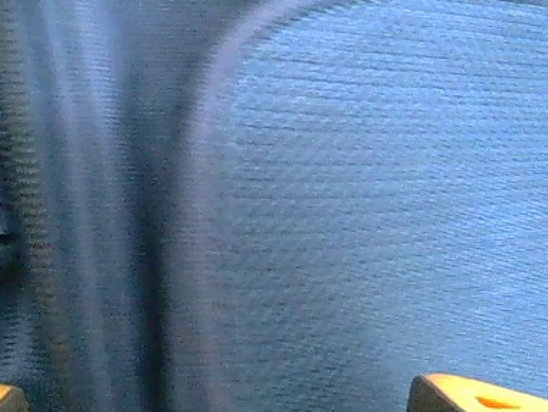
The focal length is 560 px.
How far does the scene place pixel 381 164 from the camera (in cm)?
10.7

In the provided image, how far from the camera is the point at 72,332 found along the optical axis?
0.089m

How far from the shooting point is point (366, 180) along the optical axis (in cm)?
10.5

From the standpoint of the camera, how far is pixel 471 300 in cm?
12.0

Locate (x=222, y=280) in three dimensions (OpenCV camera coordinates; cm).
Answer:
(-0.9, 1.2, 9.2)

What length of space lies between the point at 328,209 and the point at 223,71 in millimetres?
30

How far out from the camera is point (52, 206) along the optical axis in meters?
0.087

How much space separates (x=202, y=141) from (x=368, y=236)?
0.119 ft

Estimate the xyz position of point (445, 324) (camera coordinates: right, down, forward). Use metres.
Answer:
(0.034, 0.024, 0.116)

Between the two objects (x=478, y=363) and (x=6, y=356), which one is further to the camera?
(x=478, y=363)

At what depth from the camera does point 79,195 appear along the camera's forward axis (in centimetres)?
8.8

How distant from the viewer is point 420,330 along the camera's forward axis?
4.42 inches

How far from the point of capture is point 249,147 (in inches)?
3.68

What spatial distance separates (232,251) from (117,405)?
0.107ft

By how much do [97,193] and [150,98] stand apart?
20mm

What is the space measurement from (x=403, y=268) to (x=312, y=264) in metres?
0.021

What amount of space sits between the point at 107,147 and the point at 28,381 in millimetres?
42

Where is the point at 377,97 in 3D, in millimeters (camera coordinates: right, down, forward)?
(19, -20, 106)

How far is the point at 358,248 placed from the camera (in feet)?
0.342

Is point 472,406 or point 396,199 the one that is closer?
point 472,406
